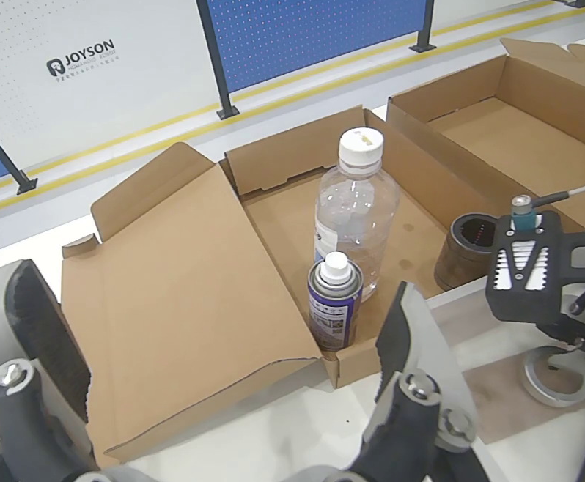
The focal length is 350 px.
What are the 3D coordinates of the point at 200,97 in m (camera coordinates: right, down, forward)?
(-0.606, -0.963, 2.330)

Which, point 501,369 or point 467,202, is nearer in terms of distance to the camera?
point 501,369

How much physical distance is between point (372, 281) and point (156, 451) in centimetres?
26.5

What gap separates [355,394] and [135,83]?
7.629ft

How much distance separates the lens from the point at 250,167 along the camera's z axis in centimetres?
49.2

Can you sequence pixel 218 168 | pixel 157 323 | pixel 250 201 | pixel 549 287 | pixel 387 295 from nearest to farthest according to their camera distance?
1. pixel 549 287
2. pixel 157 323
3. pixel 387 295
4. pixel 218 168
5. pixel 250 201

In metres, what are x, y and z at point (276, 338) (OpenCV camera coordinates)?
(-0.013, 0.083, 0.299)

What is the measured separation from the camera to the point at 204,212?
0.42 metres

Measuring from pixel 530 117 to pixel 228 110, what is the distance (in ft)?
6.77

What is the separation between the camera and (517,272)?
0.23m

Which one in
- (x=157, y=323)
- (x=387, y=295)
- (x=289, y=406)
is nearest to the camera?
(x=289, y=406)

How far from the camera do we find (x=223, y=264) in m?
0.37

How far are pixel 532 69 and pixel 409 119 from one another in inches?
8.46

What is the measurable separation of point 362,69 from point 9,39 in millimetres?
2179

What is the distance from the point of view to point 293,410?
0.32 meters

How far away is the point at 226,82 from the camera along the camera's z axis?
2.34 meters

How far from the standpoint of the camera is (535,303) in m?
0.22

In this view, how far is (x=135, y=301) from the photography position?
38.1 centimetres

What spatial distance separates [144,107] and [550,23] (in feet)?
9.37

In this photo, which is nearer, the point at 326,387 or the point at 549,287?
the point at 549,287

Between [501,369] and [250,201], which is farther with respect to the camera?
[250,201]

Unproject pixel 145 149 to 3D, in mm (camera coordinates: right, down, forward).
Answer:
(-941, -600, 2182)

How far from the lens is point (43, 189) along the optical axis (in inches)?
79.99
